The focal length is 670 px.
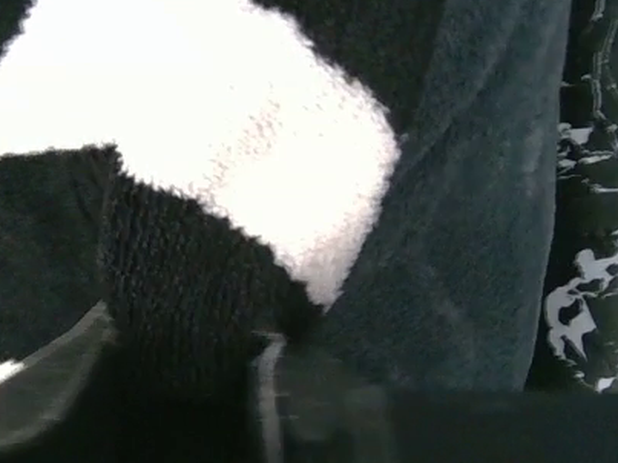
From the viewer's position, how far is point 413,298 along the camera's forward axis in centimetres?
14.8

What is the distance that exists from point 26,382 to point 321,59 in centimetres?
7.7

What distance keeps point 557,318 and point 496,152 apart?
123 millimetres

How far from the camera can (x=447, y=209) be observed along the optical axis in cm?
15.0

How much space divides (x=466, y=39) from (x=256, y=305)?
0.231 feet

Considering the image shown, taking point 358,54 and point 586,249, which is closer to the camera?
point 358,54

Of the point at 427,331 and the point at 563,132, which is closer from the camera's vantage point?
the point at 427,331

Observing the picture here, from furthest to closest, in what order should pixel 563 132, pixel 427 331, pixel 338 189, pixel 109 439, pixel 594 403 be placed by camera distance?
1. pixel 563 132
2. pixel 427 331
3. pixel 338 189
4. pixel 109 439
5. pixel 594 403

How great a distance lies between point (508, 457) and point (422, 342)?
12.0 cm

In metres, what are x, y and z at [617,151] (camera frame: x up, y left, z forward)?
(0.027, -0.102, 0.235)

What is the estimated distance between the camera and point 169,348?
0.111m

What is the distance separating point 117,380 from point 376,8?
0.269 feet

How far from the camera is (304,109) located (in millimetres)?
124

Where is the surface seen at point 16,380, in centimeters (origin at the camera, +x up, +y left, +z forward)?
(-2.0, 3.9, 8.5)

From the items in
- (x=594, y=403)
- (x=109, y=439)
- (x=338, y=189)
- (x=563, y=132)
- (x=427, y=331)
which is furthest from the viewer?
(x=563, y=132)

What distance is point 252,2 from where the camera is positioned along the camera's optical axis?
4.92 inches

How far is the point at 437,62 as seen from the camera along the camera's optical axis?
13.4 centimetres

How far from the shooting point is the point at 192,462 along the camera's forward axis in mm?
113

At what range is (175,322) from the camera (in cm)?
11.0

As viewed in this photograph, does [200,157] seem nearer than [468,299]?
Yes

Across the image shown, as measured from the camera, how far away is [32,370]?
0.295 ft

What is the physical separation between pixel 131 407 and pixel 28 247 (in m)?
0.071

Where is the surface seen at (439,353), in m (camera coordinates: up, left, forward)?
(-0.028, -0.029, 0.156)
